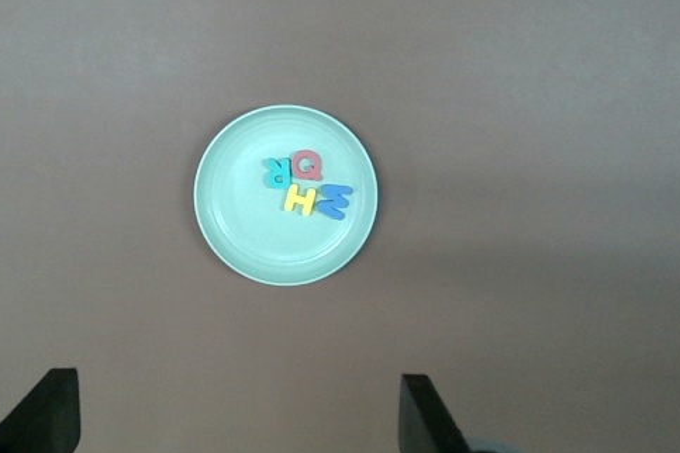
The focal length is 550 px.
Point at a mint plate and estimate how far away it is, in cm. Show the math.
Position in the image: (235, 206)
Edges: (193, 196), (378, 196)
Size in the image = 378 - 193 = 185 px
Physical size ≈ 20.0 cm
Distance from the camera = focal length * physical size / size in the image = 550 * 20.0 / 185 = 59.5 cm
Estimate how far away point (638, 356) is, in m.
0.643
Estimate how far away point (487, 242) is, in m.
0.623
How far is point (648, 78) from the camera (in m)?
0.590
